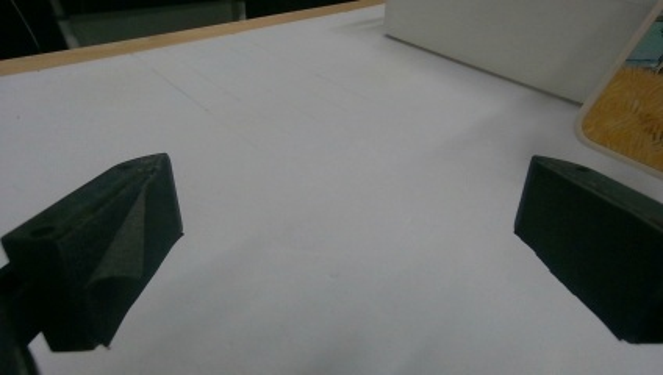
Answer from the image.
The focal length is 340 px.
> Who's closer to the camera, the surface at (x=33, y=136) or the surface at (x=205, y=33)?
the surface at (x=33, y=136)
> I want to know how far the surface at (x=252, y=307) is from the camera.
15.0 cm
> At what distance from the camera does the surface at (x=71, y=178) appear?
20.3 cm
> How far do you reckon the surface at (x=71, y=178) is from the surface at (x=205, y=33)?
31.7 cm
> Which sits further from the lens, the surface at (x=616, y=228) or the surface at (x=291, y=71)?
the surface at (x=291, y=71)
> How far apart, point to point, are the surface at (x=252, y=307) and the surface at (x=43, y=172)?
16.3 cm
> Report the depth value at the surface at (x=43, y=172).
20.5 cm
